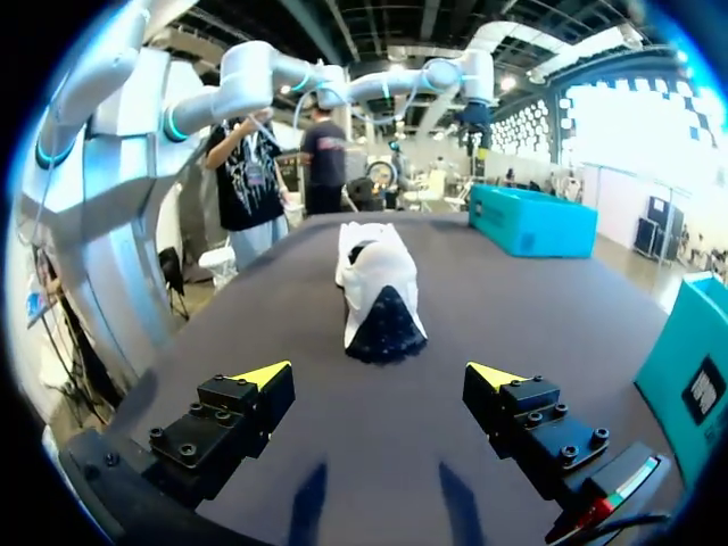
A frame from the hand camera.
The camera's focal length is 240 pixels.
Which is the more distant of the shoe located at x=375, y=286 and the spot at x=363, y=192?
The spot at x=363, y=192.
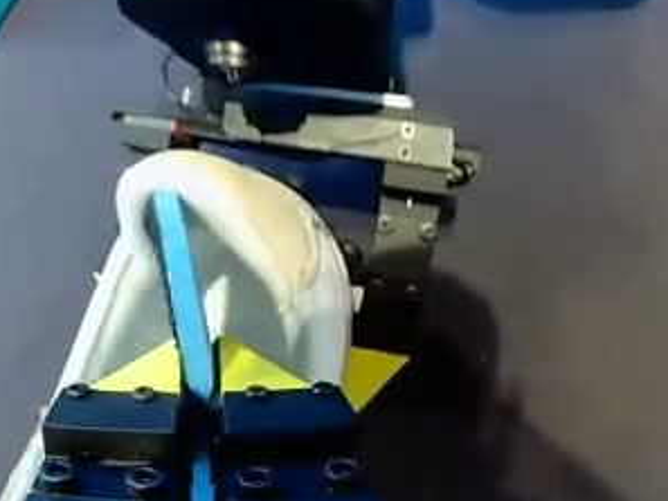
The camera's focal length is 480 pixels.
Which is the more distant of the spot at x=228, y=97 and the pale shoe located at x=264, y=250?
The spot at x=228, y=97.
